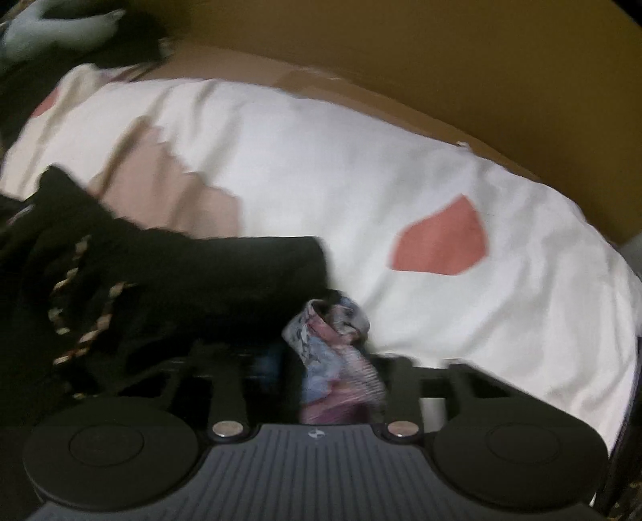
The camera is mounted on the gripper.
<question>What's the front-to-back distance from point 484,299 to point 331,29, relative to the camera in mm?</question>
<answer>92 mm</answer>
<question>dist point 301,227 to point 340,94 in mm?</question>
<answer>195 mm</answer>
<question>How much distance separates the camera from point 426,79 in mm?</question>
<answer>247 mm</answer>
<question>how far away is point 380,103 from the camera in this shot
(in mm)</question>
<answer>283 mm</answer>
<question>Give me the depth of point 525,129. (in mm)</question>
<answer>211 mm</answer>
